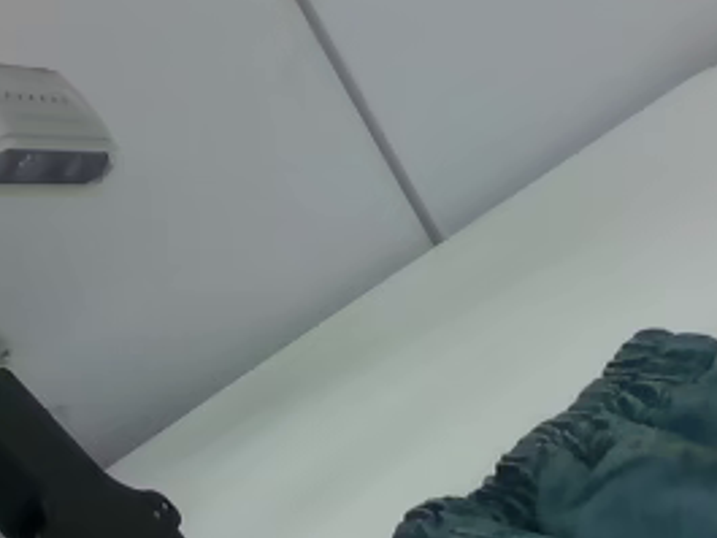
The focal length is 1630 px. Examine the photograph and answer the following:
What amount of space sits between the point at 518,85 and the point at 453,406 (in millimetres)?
295

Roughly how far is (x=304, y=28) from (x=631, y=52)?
209 mm

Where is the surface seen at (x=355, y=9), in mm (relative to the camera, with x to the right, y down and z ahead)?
(-2, -146, 937)

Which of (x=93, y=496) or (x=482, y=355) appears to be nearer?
(x=93, y=496)

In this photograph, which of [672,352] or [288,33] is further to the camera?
[288,33]

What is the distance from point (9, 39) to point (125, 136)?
8.1 cm

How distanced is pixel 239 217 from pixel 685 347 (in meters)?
0.356

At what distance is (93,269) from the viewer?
91.0cm

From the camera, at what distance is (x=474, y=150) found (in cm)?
97.9

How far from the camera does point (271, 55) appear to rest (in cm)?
92.3

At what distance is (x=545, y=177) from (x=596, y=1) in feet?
0.355

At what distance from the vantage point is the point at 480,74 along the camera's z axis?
0.971m

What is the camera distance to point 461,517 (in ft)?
1.937

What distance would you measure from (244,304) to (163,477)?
0.131m

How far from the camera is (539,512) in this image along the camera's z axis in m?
0.582

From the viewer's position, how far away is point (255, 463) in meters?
0.811

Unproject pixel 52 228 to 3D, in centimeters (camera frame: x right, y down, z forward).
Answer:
(-16.8, -2.2, 89.7)

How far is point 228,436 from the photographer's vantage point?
2.828 feet

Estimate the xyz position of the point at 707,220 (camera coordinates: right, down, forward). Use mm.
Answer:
(165, -23, 790)

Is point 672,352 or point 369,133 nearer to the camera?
point 672,352

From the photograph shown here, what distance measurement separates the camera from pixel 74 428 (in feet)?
3.032
